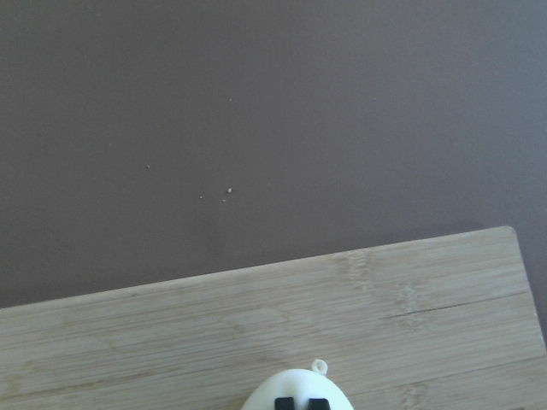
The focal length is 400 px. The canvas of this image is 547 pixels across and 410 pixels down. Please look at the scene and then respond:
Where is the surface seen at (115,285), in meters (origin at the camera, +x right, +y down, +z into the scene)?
(-0.080, 0.039, 0.200)

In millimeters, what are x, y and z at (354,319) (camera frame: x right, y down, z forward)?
(39, 54, 191)

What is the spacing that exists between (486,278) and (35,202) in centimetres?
23.4

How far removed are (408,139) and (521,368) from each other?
13.0cm

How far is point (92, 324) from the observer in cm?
18.2

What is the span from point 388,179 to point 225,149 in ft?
0.30

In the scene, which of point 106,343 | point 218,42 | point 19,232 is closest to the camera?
point 106,343

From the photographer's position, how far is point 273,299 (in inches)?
7.50

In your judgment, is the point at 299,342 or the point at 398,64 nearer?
the point at 299,342

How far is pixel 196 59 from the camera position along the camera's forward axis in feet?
0.75

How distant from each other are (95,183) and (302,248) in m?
0.12

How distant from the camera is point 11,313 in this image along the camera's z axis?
18.0 cm

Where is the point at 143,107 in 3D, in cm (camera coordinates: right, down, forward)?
(-7.2, -5.5, 22.0)

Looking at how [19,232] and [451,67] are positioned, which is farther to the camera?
[451,67]

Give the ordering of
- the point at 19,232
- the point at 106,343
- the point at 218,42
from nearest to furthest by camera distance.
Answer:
the point at 106,343
the point at 19,232
the point at 218,42

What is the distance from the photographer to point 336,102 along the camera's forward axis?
229 millimetres

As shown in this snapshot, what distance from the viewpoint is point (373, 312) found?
192 millimetres

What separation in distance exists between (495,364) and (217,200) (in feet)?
0.52

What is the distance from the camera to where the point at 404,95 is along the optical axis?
234 millimetres

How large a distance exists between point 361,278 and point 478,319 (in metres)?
0.06

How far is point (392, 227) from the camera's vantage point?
217 millimetres

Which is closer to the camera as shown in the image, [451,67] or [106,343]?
[106,343]

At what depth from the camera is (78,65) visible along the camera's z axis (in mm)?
222
